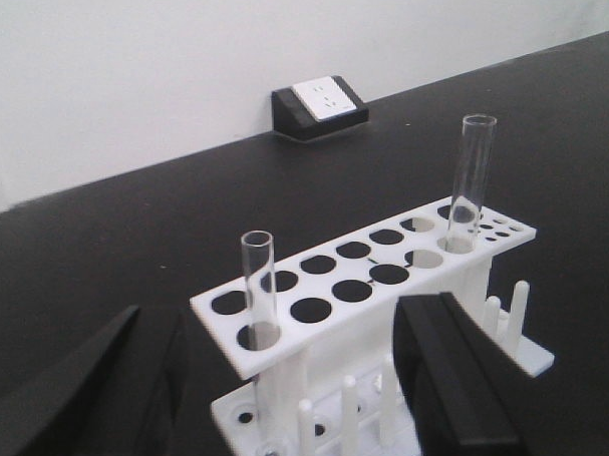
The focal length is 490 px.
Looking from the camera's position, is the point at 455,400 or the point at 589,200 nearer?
the point at 455,400

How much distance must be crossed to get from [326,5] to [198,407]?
695 mm

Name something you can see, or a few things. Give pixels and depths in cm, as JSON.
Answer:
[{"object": "socket block", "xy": [319, 103], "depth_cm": 81.1}, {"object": "white test-tube rack", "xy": [329, 336], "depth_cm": 26.6}, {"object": "black housing", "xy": [308, 126], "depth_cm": 78.1}, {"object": "bare white wall", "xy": [128, 70], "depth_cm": 66.2}, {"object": "black tabletop", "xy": [128, 239], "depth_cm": 54.4}]

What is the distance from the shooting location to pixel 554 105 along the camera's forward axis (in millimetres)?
875

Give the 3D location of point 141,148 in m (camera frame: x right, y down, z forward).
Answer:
(-0.238, -0.116, 0.717)

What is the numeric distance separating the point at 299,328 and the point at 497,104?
30.54 inches

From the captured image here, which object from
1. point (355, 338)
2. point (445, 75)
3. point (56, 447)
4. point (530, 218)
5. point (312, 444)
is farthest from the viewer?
point (445, 75)

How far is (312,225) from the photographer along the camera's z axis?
551 millimetres

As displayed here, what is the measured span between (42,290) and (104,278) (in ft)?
0.18

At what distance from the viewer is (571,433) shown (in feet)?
0.23

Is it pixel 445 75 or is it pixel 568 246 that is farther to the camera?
pixel 445 75

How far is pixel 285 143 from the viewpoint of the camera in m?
0.78

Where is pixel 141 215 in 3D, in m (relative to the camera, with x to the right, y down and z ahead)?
(-0.195, -0.014, 0.592)

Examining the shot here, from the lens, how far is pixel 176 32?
2.235ft

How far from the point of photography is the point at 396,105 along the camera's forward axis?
3.036 ft

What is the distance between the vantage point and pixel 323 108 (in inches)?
31.80

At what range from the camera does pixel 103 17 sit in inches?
24.34

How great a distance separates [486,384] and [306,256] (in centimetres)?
23.8
